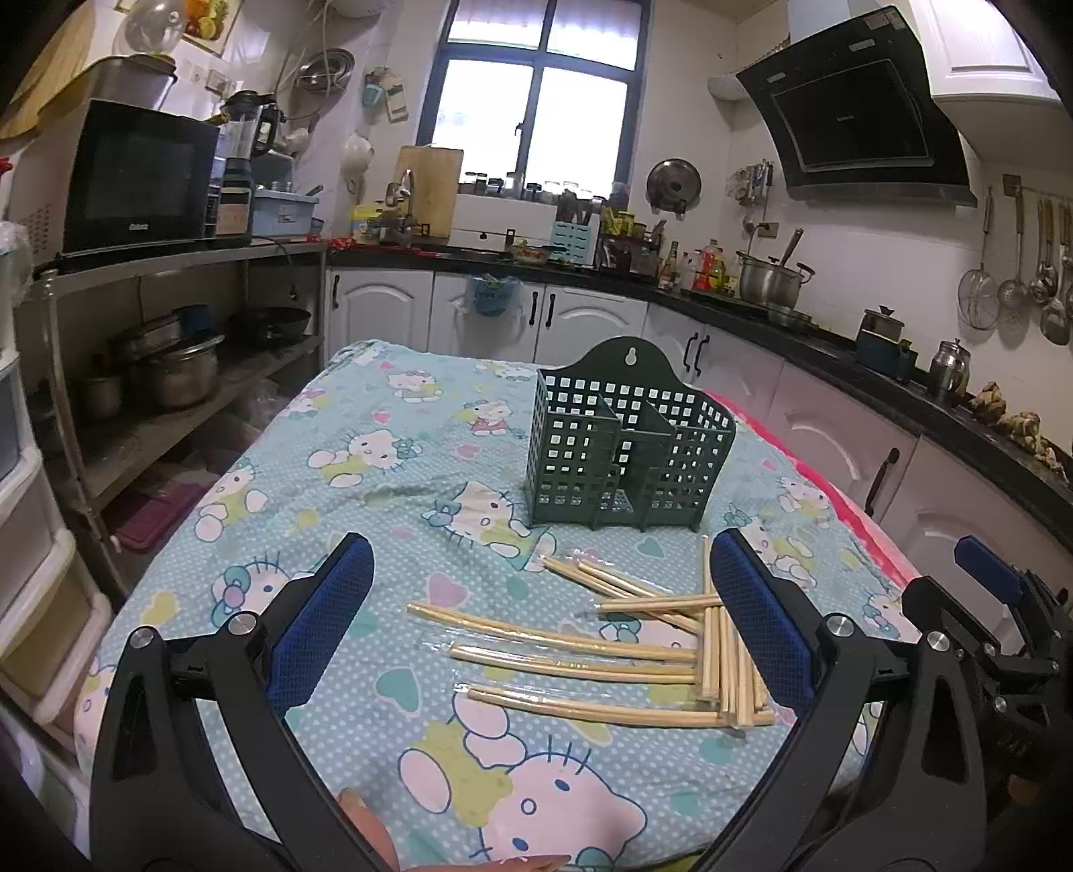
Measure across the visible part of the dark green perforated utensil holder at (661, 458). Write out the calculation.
True size: about 17.4 cm
Opposite edges: (624, 524), (641, 339)
Size in the image = sqrt((641 - 624)^2 + (524 - 339)^2) = 186 px
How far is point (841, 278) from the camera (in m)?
1.103
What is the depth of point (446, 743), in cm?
16.2
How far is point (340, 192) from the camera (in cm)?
146.9
